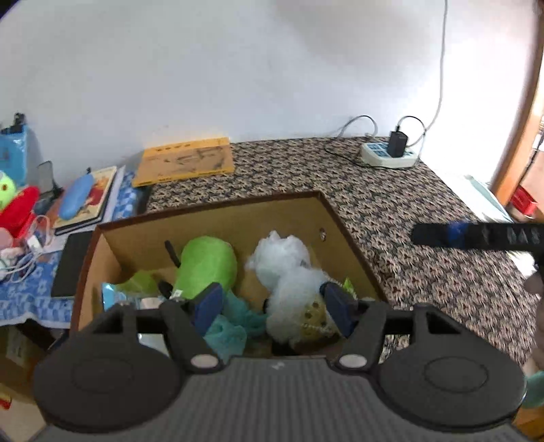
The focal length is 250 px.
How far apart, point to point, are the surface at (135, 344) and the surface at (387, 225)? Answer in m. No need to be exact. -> About 0.49 m.
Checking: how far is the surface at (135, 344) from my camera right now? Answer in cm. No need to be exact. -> About 6 cm.
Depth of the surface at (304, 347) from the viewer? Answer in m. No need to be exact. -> About 0.26 m.
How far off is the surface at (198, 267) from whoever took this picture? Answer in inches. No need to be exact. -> About 11 in.
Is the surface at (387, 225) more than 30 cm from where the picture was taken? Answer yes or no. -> Yes.
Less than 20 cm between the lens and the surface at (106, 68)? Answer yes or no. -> No.
